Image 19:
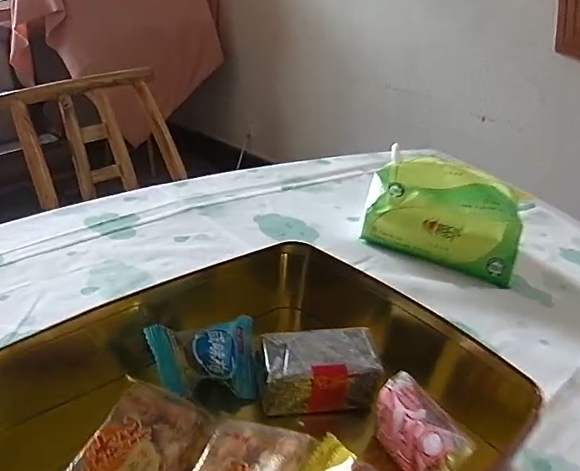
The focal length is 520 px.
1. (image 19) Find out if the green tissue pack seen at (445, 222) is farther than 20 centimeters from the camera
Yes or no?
yes
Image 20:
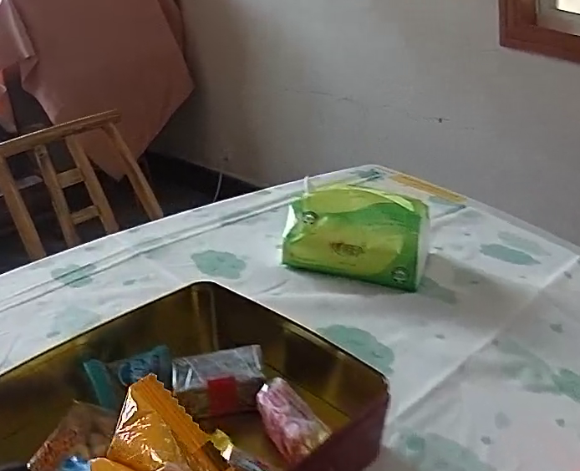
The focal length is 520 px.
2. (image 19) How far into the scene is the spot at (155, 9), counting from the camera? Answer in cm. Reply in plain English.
The spot at (155, 9) sits about 201.1 centimeters away.
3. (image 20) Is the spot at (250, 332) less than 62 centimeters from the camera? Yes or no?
yes
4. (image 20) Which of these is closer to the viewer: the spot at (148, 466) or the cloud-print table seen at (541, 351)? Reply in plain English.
The spot at (148, 466) sits closer.
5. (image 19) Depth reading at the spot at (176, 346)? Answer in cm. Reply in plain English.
Its depth is about 25.0 centimeters.
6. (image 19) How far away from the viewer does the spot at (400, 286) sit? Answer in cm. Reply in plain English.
Roughly 38.1 centimeters.
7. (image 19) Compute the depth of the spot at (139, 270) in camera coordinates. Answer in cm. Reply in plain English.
It's roughly 37.2 centimeters from the lens.
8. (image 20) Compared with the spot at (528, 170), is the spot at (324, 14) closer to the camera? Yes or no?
no
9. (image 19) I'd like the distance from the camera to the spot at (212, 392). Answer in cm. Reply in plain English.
Looks like 25.7 centimeters.
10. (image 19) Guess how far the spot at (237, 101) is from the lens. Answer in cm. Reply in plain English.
Looks like 231.0 centimeters.
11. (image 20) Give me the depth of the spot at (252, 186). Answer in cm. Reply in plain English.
Roughly 228.7 centimeters from the viewpoint.
